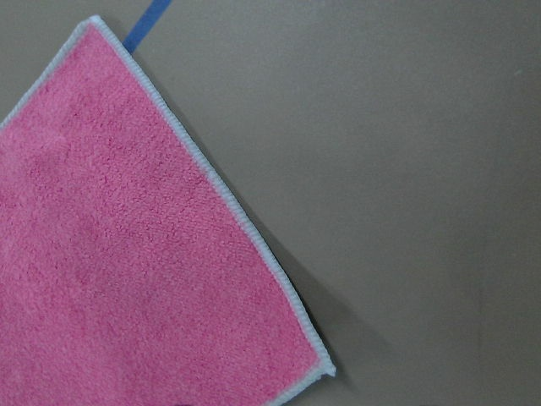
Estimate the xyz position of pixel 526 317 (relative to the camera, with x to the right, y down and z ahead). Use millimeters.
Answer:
(110, 50, 168)

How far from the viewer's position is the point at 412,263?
182 mm

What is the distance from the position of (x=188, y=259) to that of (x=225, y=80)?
0.330ft

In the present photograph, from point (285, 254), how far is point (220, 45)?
0.118 meters

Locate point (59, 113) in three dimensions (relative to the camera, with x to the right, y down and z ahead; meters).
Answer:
(-0.134, -0.056, 0.248)

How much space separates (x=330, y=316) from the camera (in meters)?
0.195

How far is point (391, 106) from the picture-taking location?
18.4cm

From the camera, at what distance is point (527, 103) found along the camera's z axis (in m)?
0.167

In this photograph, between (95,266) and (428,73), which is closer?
(428,73)

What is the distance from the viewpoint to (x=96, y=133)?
0.239 m

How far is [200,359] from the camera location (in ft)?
0.708

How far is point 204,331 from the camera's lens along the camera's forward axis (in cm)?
21.6

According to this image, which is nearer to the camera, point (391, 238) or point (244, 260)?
point (391, 238)

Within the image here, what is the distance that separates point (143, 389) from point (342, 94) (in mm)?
197

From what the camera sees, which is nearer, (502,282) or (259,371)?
(502,282)

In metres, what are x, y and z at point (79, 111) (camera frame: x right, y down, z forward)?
(-0.119, -0.056, 0.242)

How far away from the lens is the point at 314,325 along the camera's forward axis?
0.197 meters

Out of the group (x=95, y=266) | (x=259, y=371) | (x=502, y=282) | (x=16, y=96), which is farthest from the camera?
(x=16, y=96)

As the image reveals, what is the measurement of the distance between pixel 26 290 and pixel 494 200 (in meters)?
0.282

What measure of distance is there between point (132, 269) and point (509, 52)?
22.2 centimetres

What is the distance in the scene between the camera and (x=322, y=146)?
0.640 ft

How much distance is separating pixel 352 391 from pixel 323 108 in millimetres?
140

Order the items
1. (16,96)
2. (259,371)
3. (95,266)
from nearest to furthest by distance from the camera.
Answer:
(259,371)
(95,266)
(16,96)
